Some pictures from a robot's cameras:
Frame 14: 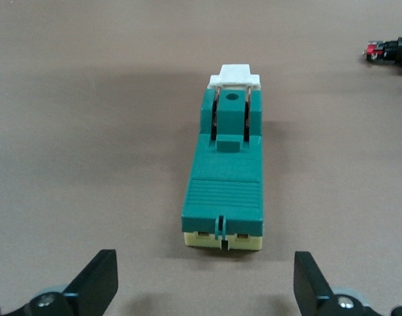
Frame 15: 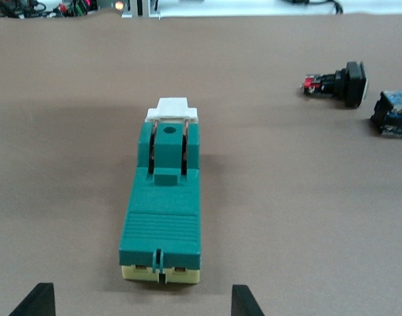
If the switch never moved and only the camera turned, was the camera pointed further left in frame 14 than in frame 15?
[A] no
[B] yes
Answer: [B]
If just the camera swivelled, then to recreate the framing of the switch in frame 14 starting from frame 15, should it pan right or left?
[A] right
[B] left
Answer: [B]
